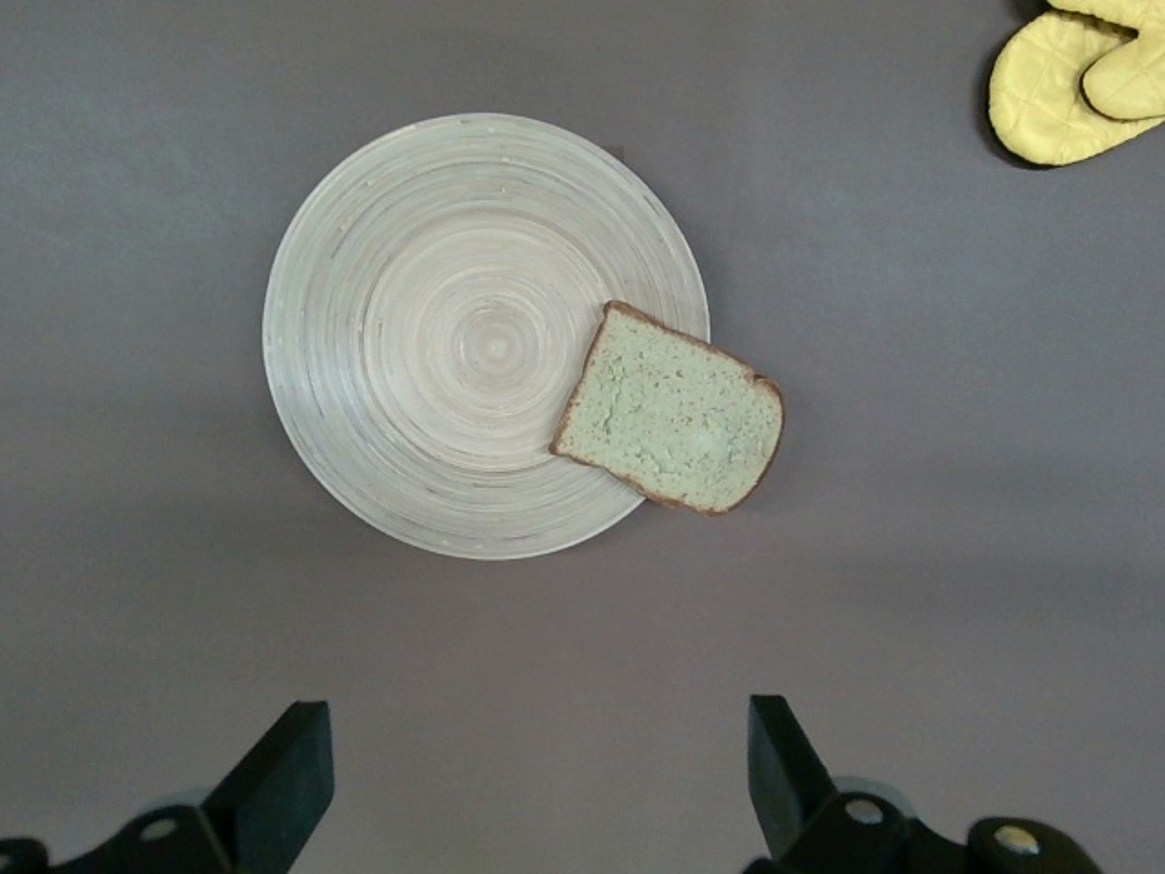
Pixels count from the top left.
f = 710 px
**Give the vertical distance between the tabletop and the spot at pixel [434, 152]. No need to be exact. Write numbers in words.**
twenty-five millimetres

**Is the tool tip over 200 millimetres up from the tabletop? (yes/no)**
yes

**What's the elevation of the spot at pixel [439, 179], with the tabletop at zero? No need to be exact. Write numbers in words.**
twenty millimetres

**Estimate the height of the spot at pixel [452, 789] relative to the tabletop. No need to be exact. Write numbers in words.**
zero millimetres

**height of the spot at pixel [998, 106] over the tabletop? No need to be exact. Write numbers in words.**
sixteen millimetres

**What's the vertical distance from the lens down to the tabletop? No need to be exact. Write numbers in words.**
five hundred twenty-four millimetres

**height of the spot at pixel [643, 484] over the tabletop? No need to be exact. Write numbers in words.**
fifty-two millimetres

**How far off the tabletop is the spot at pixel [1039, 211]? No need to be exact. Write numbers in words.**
zero millimetres

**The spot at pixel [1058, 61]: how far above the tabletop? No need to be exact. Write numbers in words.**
seventeen millimetres

